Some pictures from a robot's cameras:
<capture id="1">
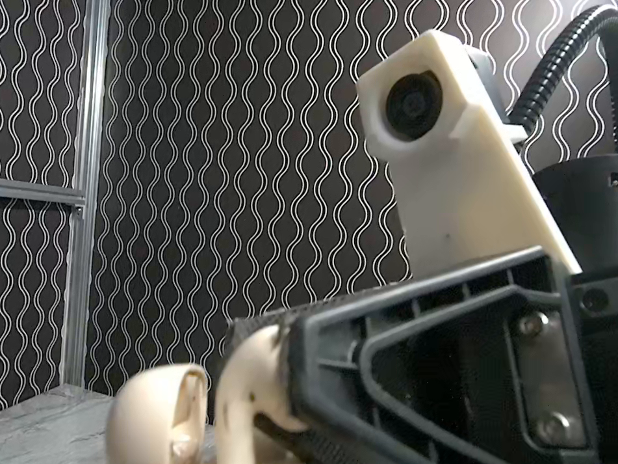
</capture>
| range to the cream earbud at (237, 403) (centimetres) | 7.3 |
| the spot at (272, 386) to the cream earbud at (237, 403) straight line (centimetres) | 0.7 |
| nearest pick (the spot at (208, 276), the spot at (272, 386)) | spot at (272, 386) |
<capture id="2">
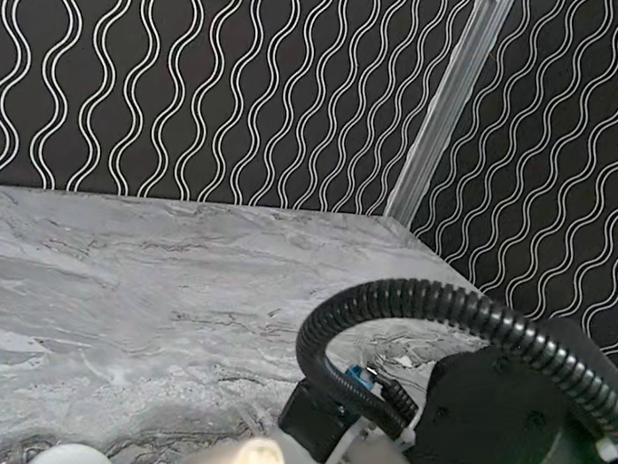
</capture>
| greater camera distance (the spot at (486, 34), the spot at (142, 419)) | spot at (486, 34) |
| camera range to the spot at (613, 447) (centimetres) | 15.6 |
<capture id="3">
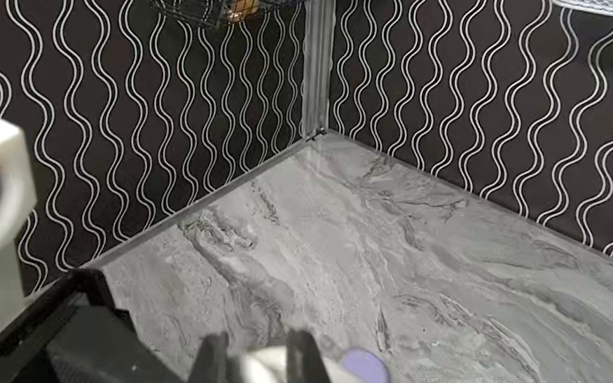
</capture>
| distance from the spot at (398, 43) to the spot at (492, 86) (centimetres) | 15.9 |
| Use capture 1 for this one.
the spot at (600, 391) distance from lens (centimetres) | 11.0 |
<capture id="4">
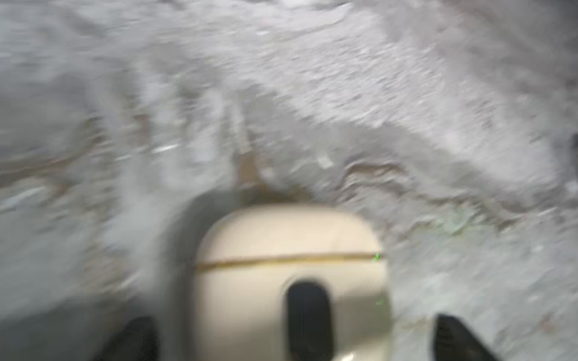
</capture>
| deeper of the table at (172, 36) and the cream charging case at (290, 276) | table |
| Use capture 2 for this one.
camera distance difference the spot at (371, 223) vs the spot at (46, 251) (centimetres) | 39.6 |
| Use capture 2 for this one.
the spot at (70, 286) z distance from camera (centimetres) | 51.2 |
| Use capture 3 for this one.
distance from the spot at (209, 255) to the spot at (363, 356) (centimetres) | 22.2 |
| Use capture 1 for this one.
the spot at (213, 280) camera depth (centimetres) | 88.7 |
